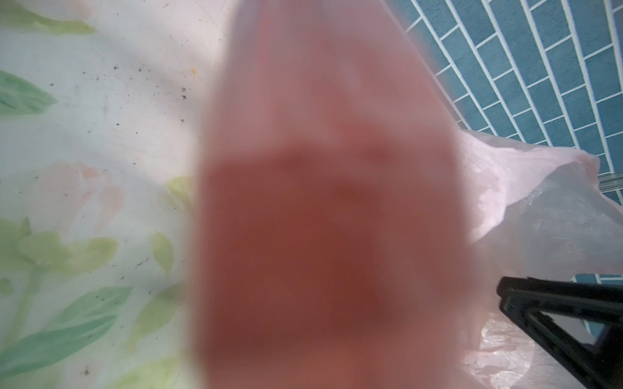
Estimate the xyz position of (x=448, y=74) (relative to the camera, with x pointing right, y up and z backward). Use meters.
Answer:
(0.352, 0.311, -0.527)

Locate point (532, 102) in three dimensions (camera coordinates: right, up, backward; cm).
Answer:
(56.1, 25.1, -53.4)

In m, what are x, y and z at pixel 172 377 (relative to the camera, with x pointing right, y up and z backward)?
(-0.082, -0.096, -0.135)

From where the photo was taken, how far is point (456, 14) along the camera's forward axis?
1.435 ft

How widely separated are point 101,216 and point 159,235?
1.25 inches

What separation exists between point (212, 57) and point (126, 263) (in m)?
0.175

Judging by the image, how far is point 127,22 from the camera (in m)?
0.164

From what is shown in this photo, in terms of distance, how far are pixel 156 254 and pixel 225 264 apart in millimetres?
45

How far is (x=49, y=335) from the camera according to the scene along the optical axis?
0.363ft

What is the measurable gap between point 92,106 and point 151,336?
14.2 centimetres

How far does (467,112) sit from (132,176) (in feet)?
2.465

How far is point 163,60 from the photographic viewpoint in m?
0.173

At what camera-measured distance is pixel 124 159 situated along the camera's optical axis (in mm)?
145

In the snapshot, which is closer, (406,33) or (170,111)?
(170,111)

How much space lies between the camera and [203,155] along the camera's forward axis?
17.5cm

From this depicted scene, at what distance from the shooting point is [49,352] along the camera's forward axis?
0.109m

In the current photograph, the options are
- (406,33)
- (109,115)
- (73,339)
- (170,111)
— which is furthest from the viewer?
(406,33)

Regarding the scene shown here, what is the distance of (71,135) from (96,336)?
0.112 metres

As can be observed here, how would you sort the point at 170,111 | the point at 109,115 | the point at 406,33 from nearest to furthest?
the point at 109,115, the point at 170,111, the point at 406,33

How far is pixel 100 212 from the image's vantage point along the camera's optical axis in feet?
0.433

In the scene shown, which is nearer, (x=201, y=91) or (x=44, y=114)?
(x=44, y=114)

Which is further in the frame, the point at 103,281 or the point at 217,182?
the point at 217,182

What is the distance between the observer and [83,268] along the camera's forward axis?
123mm
